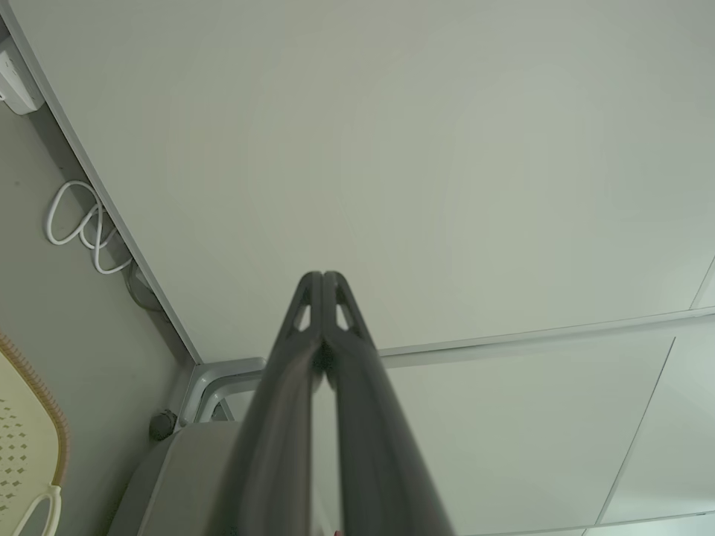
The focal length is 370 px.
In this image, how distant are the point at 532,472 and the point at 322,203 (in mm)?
1215

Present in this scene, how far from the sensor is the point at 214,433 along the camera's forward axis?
69.2 centimetres

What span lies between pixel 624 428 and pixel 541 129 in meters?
1.027

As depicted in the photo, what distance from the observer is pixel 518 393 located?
1.029 metres

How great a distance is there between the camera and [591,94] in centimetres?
58.4

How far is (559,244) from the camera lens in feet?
2.461

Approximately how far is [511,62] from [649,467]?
140.9cm

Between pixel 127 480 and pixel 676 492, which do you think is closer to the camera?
pixel 127 480

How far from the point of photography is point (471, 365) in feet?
3.143

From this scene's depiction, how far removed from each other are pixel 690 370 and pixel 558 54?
89.0cm

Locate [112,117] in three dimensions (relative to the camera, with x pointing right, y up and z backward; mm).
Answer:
(-401, 245, -555)

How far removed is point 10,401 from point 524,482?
4.897ft

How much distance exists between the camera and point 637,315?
877 mm

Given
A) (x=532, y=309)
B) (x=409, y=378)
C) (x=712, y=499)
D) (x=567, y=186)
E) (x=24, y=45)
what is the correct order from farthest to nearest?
(x=712, y=499), (x=409, y=378), (x=532, y=309), (x=567, y=186), (x=24, y=45)

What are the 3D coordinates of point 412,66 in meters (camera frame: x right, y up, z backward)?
(0.083, 0.305, -0.548)

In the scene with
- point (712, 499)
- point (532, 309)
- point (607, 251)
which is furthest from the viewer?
point (712, 499)

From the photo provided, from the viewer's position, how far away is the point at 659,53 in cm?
55.3

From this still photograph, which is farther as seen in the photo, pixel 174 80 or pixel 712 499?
pixel 712 499

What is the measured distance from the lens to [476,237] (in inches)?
28.75

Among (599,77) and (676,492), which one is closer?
(599,77)

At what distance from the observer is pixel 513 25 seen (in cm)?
52.4

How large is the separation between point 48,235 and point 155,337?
14.08 inches

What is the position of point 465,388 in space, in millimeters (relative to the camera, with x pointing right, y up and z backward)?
(286, -324, -1011)
